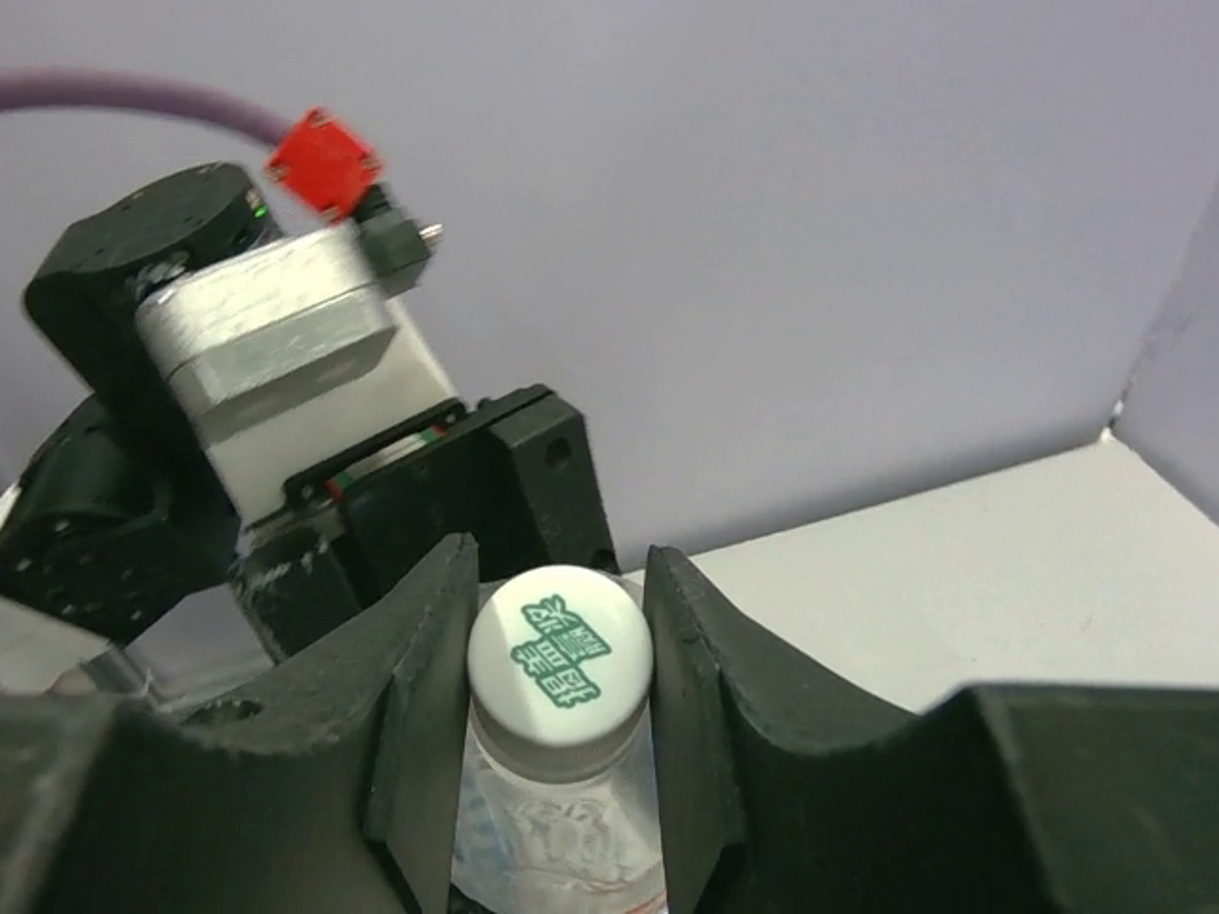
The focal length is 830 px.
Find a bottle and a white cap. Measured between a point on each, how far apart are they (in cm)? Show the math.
Bottle: pixel (557, 829), depth ≈ 13.6 cm
White cap: pixel (557, 655), depth ≈ 12.2 cm
Gap across the image ≈ 3.2 cm
Depth gap = 13.6 - 12.2 = 1.4 cm
Distance = sqrt(gap across the image^2 + depth gap^2) = sqrt(3.2^2 + 1.4^2) = 3.5 cm
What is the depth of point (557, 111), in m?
0.524
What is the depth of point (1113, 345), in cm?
82.3
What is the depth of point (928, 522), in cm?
84.3
